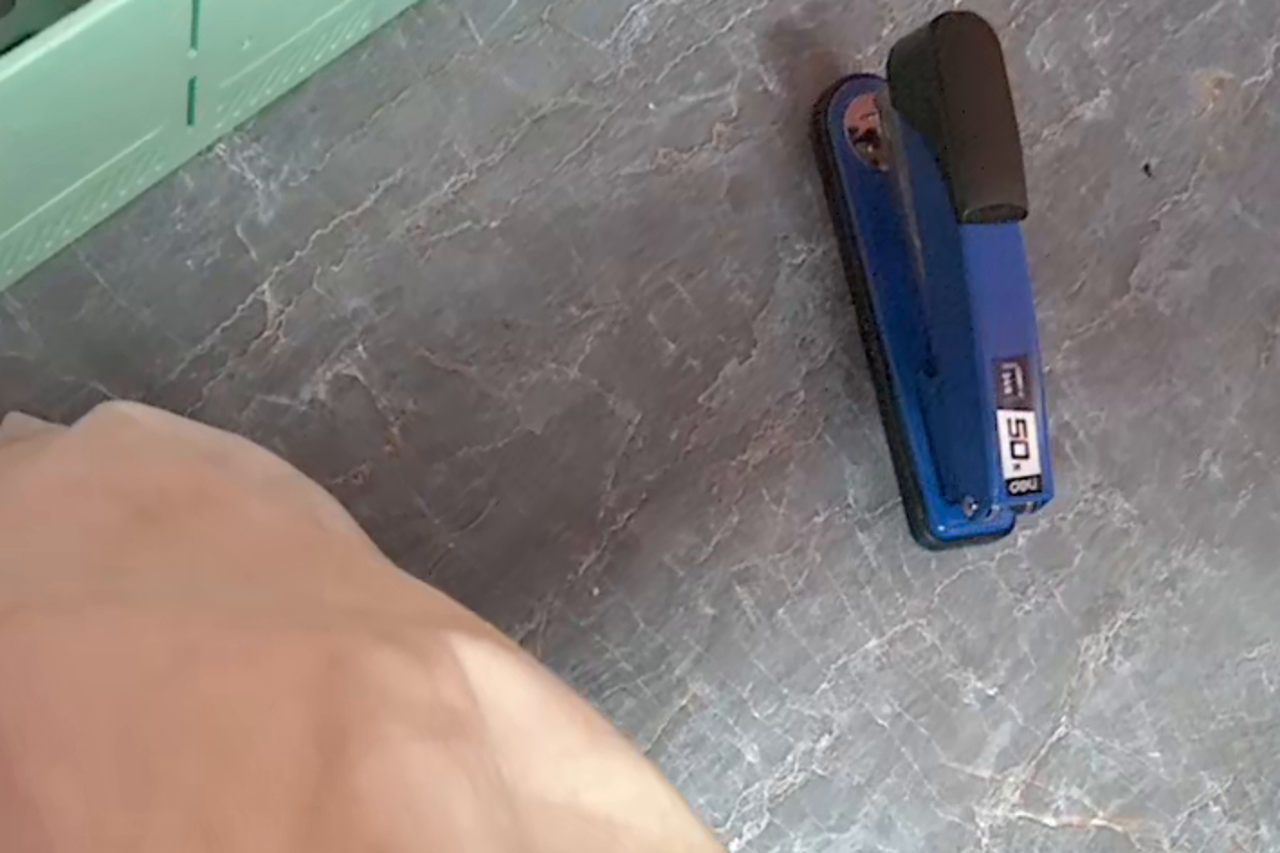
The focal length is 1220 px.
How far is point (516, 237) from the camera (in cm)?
38.8
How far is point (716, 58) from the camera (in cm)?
42.3
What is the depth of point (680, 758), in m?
0.361
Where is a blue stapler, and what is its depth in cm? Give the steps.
Location: (925, 168)
Opposite edges: (900, 40), (987, 539)
Size in the image = √((987 - 900)² + (539 - 40)²) = 507 px
True size ≈ 15.0 cm
Depth = focal length · true size / size in the image = 1220 · 15.0 / 507 = 36.1 cm
